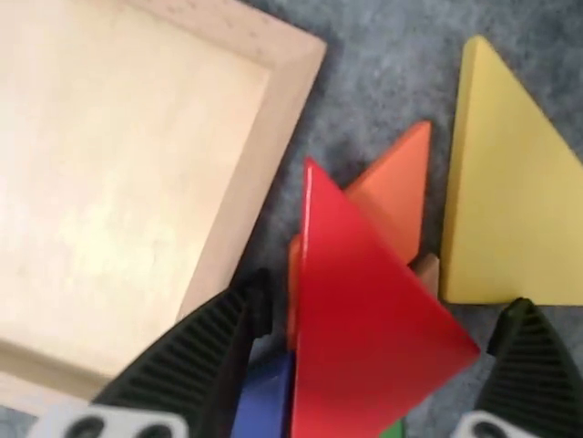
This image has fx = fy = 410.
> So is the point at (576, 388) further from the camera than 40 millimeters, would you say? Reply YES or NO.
YES.
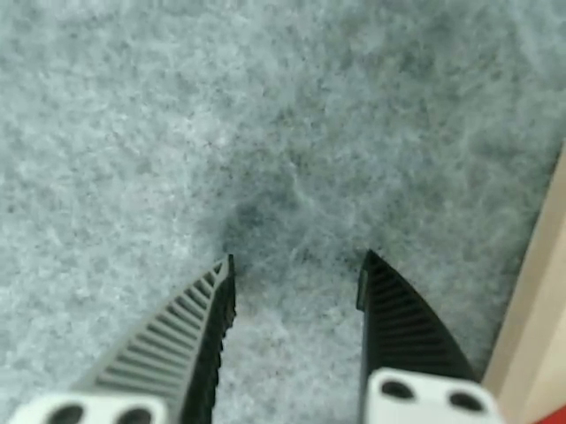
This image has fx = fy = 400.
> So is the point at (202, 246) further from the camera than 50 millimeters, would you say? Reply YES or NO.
YES.
